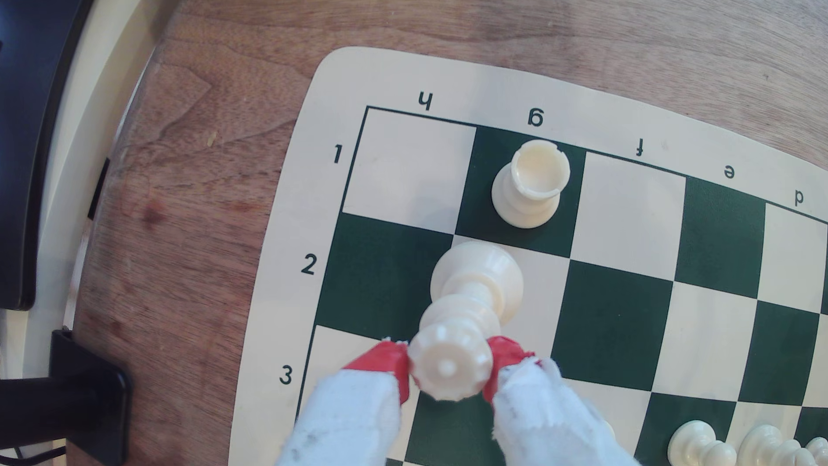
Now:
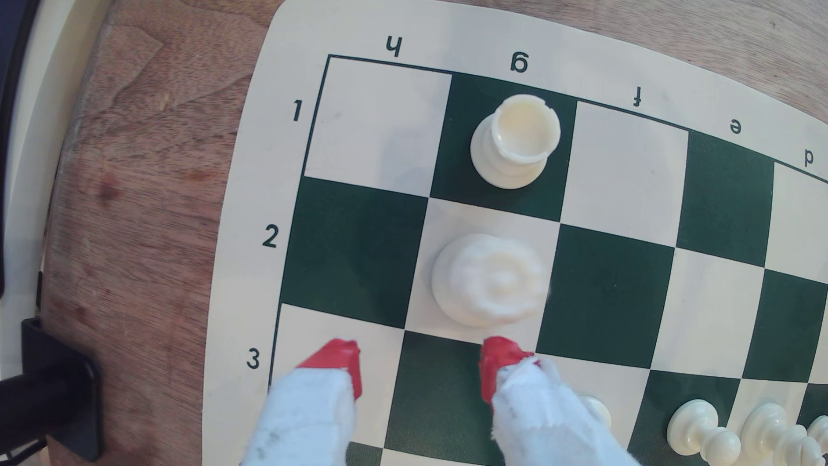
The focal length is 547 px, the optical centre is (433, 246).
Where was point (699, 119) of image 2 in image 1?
[695, 166]
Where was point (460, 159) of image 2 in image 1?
[482, 202]
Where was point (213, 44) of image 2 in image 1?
[260, 88]
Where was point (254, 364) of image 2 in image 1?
[286, 380]
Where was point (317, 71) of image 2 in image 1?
[356, 120]
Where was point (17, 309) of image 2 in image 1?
[45, 323]
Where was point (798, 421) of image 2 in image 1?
[793, 439]
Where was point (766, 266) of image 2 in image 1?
[759, 298]
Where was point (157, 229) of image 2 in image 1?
[200, 253]
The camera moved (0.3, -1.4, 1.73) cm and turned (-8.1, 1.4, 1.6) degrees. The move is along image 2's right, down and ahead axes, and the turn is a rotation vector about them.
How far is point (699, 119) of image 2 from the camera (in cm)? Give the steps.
Same point in image 1: (695, 166)
Lens distortion: too large to triangulate
Estimated depth ≈ 14.7 cm
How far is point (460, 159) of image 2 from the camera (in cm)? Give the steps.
Same point in image 1: (482, 202)
Lens distortion: small
Without the rotation = (482, 202) rotated by (8.1, -1.4, -1.6) degrees = (467, 122)
Shift in y = 122 - 159 = -37 px
Pixels from centre = 122 - 246 = -124 px
Depth = (focal length · move down - pixels from centre · move ahead) / shift = (547 · (-1.4) - (-124) · 1.73) / (-37) = (-765.8 - (-214.52)) / (-37) = -551.28 / (-37) = 14.9 cm
